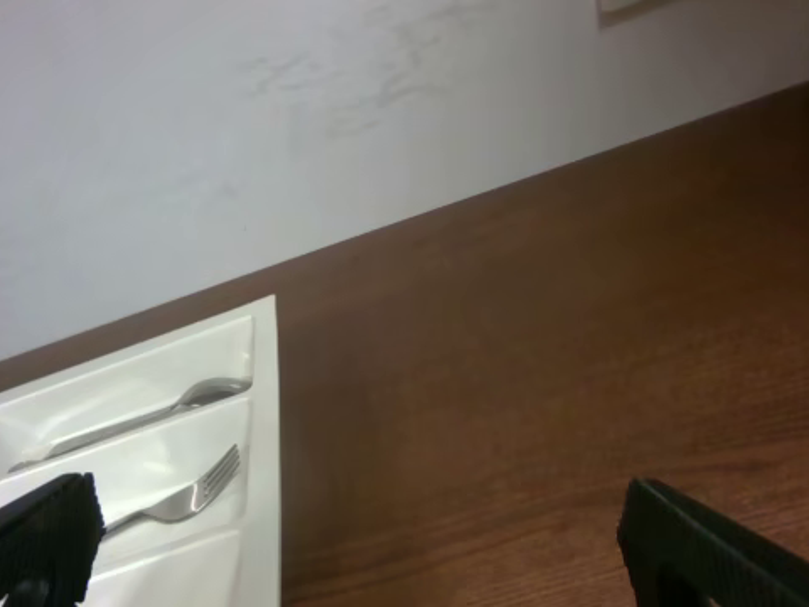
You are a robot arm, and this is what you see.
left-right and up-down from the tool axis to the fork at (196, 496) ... 4 inches to the left / 7 inches down
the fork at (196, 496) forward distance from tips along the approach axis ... 8 inches
